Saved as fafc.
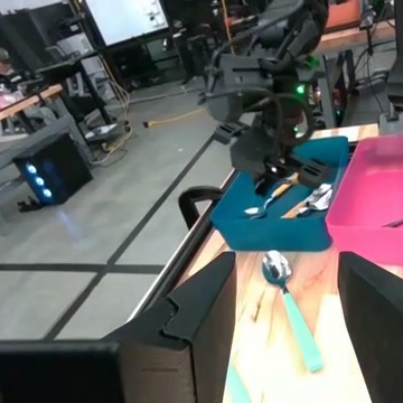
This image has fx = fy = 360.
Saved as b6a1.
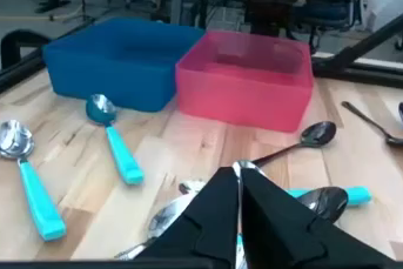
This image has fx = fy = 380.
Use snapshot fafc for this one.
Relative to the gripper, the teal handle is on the right.
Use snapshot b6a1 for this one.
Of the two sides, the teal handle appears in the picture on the left.
